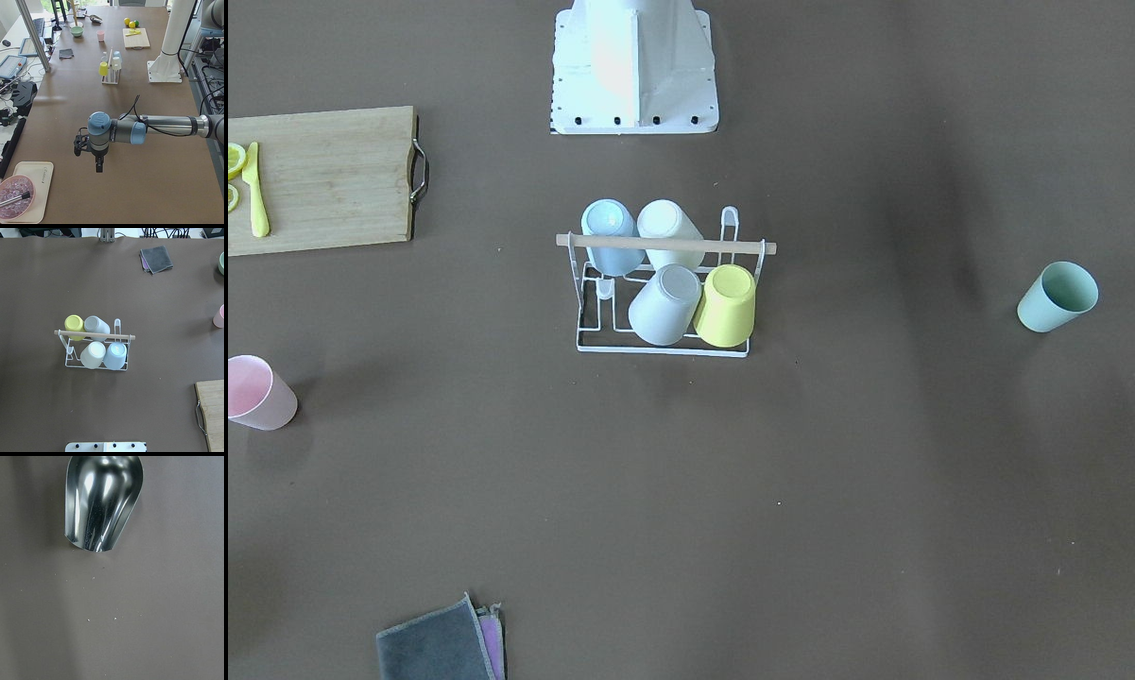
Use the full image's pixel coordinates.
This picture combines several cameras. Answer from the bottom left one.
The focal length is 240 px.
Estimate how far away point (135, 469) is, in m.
0.303
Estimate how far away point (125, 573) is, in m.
0.349
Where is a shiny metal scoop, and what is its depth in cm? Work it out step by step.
Location: (103, 495)
Edge pixels: (65, 493), (138, 495)
Span in pixels = √((138 - 65)² + (495 - 493)²) = 73 px
Real span ≈ 9.5 cm
Depth = focal length · real span / span in pixels = 240 · 9.5 / 73 = 31.2 cm
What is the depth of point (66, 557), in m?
0.345
